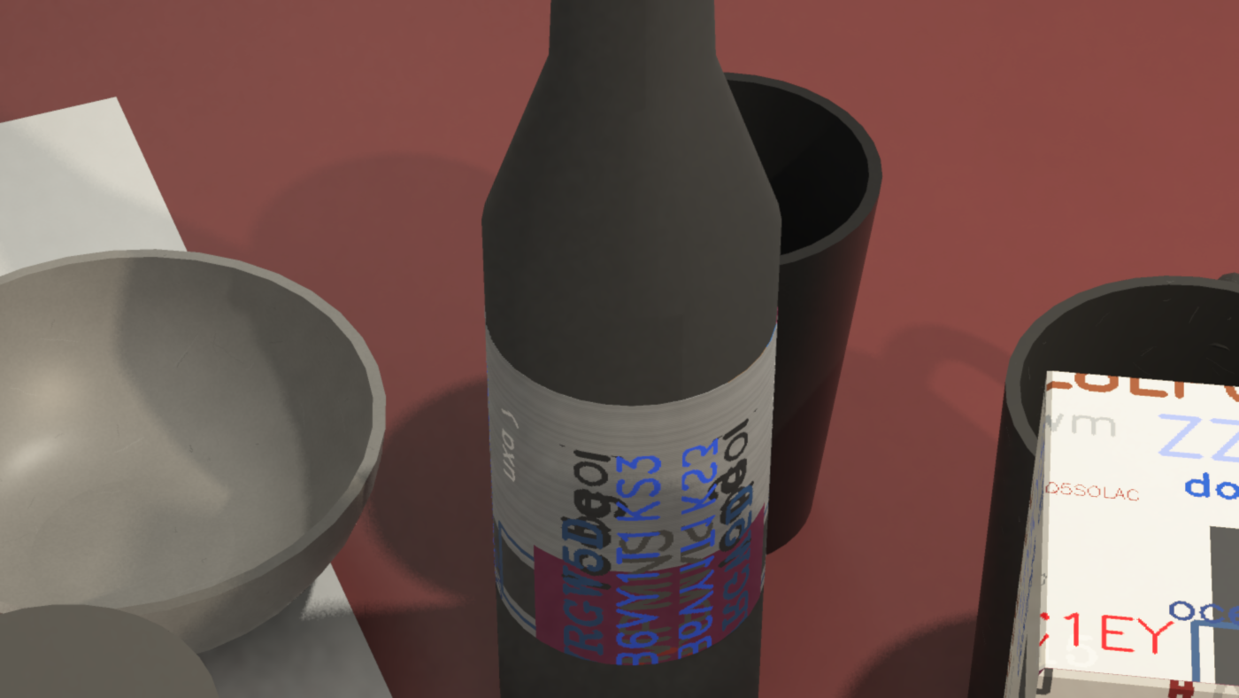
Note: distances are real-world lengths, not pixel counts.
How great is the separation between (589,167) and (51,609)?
0.298 m

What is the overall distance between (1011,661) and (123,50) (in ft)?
1.528

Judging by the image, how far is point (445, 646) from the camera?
2.222 ft

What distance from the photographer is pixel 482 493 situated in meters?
0.716

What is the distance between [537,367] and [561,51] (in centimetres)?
6.7

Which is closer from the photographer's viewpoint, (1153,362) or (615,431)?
(615,431)

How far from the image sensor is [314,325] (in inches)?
27.56

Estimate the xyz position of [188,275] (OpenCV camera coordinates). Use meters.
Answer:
(-0.106, -0.018, 0.713)

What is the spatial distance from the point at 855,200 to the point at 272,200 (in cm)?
20.7

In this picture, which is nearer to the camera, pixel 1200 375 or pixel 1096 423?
pixel 1096 423

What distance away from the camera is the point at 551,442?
582 mm

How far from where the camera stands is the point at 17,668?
250 millimetres

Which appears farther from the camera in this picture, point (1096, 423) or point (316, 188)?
point (316, 188)

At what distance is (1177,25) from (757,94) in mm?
239

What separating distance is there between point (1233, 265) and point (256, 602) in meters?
0.298

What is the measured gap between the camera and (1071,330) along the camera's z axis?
2.031ft

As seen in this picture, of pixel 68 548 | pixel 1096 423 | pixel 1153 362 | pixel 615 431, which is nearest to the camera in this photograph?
pixel 1096 423

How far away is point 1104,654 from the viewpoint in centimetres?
38.8

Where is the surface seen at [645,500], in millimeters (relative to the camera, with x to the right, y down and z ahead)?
(5, 31, 587)

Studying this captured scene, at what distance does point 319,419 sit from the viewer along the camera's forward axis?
2.303ft

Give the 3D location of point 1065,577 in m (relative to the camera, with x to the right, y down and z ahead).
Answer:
(0.062, 0.032, 0.399)

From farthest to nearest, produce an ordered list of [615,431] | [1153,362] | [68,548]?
[68,548] > [1153,362] > [615,431]

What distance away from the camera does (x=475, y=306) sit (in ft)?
2.525
